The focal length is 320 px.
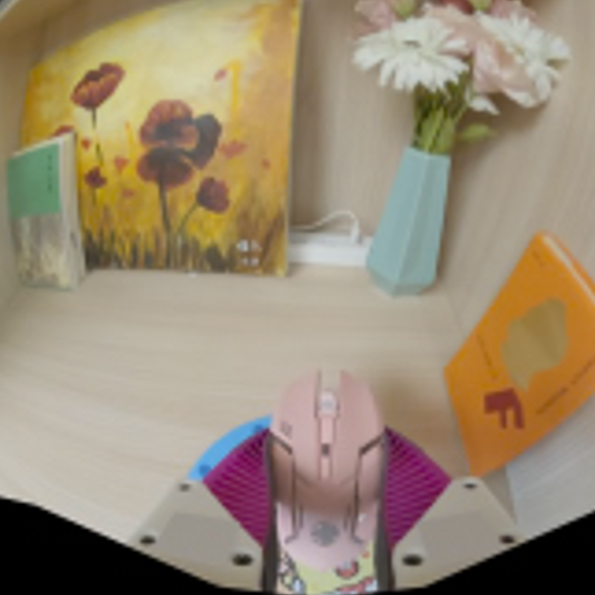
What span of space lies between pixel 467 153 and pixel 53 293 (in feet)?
2.16

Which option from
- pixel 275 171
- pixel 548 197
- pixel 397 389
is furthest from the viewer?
pixel 275 171

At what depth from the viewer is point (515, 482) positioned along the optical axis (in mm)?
217

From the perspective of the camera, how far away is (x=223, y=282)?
44.2cm

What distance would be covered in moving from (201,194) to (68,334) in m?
0.26

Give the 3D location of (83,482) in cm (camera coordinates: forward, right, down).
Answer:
(21.7, -21.3, 17.5)

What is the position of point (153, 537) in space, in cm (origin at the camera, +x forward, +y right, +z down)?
(6.4, -4.2, 6.6)

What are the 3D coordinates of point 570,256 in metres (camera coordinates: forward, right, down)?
(0.185, 0.215, -0.034)

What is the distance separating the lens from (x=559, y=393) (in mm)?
159

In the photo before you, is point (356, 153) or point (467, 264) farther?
point (356, 153)

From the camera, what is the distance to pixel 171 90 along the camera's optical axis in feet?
1.05

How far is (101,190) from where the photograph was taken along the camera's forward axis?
15.32 inches

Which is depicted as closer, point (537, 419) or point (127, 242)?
point (537, 419)

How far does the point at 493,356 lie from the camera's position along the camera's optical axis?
0.24 meters

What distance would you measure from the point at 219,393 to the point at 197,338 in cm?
8.3

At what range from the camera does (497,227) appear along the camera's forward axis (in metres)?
0.31

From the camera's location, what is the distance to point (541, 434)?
16.8 cm

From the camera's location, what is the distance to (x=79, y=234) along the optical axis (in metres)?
0.42

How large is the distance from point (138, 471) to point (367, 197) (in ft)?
1.53

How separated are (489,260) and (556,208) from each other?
0.410 ft

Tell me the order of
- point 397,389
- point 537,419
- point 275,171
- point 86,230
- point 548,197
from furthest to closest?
point 86,230
point 275,171
point 397,389
point 548,197
point 537,419

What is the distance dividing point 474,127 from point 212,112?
0.30 m
